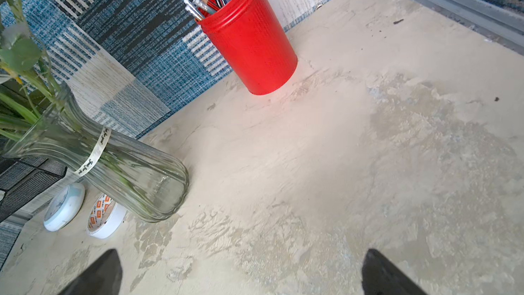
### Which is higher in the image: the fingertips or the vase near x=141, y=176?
the vase near x=141, y=176

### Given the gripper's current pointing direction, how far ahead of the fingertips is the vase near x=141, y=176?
215 mm

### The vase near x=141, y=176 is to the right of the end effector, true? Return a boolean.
false

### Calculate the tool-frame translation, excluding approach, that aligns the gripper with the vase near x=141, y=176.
157 mm to the left, 119 mm down

